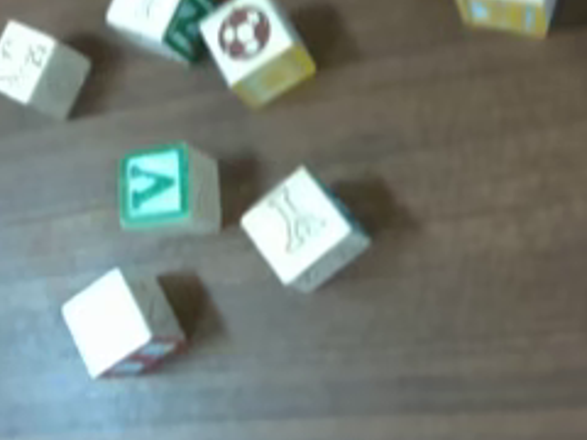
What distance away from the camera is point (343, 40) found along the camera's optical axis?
313 mm

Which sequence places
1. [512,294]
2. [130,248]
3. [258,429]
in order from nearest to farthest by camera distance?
[512,294], [258,429], [130,248]

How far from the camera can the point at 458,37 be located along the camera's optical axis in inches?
11.76

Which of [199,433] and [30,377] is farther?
[30,377]

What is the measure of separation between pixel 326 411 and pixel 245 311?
0.048 m

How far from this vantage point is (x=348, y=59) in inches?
12.26

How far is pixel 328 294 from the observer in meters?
0.299

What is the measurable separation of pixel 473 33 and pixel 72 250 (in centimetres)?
18.7

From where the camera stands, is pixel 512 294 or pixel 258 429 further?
pixel 258 429

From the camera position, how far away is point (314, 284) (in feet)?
0.974

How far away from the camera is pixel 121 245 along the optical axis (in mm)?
331

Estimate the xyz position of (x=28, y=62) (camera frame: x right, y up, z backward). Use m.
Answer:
(-0.112, 0.067, -0.325)

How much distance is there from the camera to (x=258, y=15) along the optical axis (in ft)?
0.963

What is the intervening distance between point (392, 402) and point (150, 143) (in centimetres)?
14.4

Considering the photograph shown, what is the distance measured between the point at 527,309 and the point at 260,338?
9.7 cm

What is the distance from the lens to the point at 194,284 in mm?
317

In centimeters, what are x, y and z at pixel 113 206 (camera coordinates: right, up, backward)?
(-7.7, 0.6, -33.5)

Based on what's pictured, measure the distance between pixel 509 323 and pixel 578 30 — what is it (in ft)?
0.349

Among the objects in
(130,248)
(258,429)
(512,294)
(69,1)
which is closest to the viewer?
(512,294)

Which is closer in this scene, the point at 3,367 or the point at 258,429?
the point at 258,429

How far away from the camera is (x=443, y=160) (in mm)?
294

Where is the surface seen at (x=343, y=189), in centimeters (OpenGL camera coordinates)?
(1.8, 1.2, -30.4)

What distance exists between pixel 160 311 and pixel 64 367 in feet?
0.192
